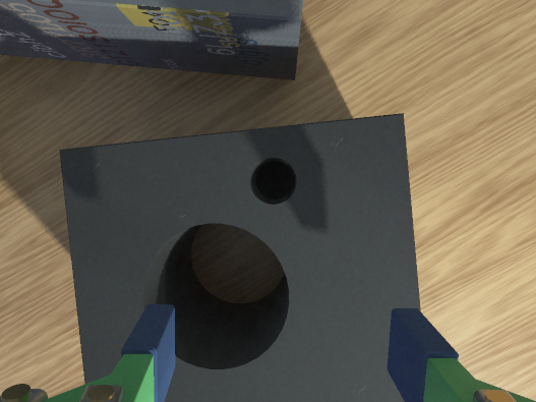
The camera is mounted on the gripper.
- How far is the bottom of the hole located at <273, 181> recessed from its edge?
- 0.031 m.
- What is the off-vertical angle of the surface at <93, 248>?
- 90 degrees.
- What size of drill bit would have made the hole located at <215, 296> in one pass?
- 0.052 m.
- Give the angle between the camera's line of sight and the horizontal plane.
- 86 degrees.
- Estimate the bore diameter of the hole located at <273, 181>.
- 0.016 m.
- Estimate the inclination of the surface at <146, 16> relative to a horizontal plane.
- 90 degrees.
